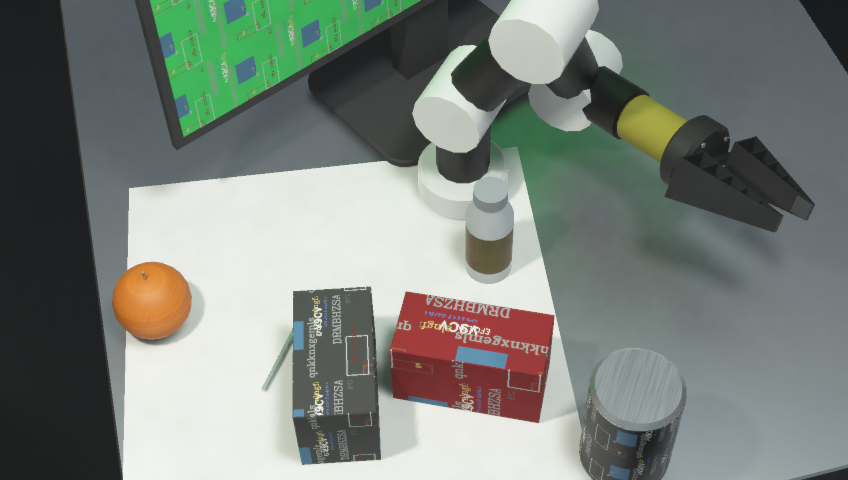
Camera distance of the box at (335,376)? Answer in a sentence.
The camera is separated from the box at (335,376) by 102.9 centimetres.

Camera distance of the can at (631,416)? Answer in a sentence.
The camera is separated from the can at (631,416) by 96.4 centimetres.

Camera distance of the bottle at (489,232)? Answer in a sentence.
The camera is separated from the bottle at (489,232) by 111.8 centimetres.

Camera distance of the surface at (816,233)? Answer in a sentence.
The camera is separated from the surface at (816,233) by 120.8 centimetres.

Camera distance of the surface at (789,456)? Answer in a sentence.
The camera is separated from the surface at (789,456) by 106.5 centimetres.

